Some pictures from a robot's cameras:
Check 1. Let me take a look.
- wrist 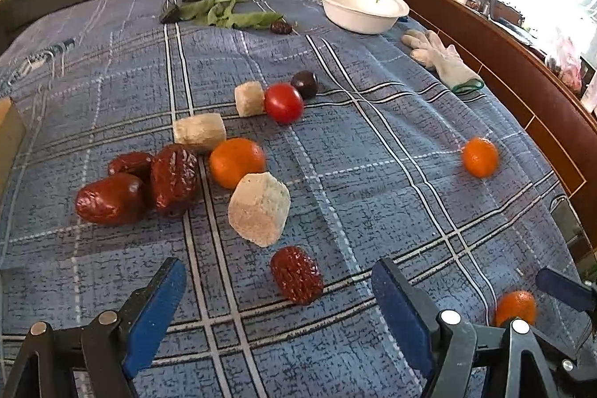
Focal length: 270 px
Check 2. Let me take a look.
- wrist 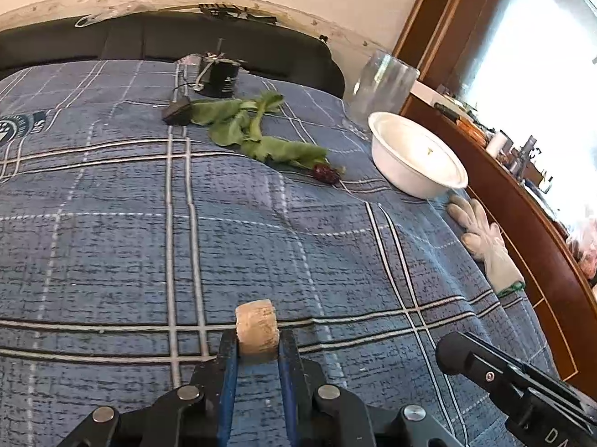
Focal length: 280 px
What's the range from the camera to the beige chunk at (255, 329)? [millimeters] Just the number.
115

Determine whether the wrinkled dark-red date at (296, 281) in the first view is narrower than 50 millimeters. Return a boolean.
True

